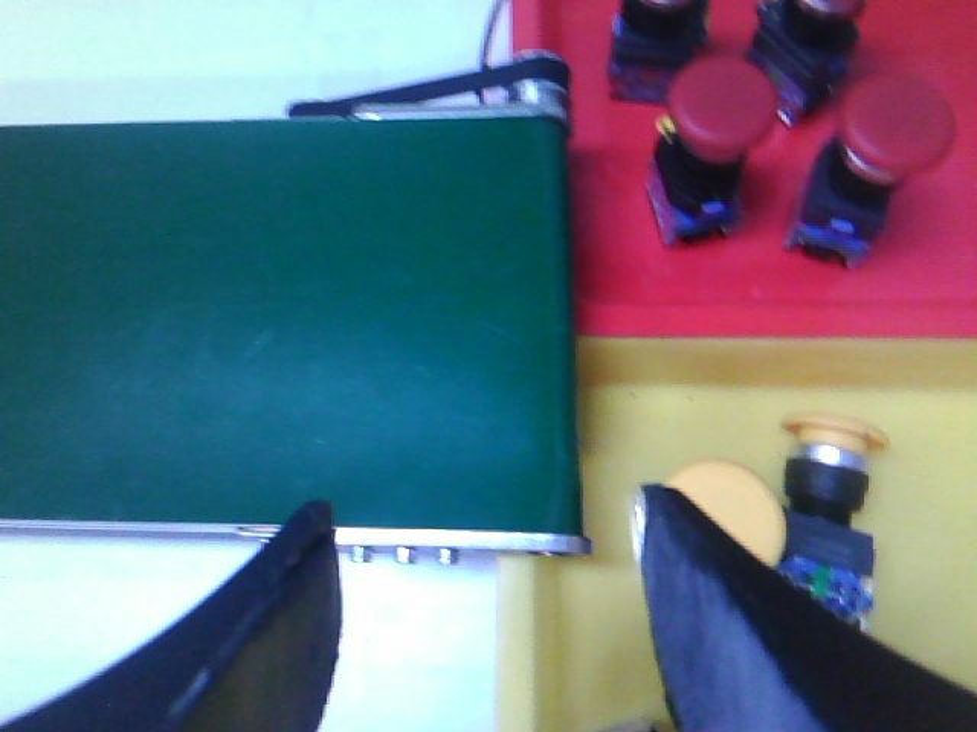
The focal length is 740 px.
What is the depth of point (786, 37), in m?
0.310
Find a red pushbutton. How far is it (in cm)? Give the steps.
Position in the image: (721, 98)
Endpoints: (684, 141), (756, 69)
Apparent span = √((756 − 684)² + (141 − 69)²) = 102 px
Real span ≈ 3.5 cm
Distance from the camera = focal length × real span / apparent span = 740 × 3.5 / 102 = 25.4 cm
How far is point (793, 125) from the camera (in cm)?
34.2
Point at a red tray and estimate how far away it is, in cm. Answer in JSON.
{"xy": [738, 285], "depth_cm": 32.5}
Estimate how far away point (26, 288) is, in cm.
27.0
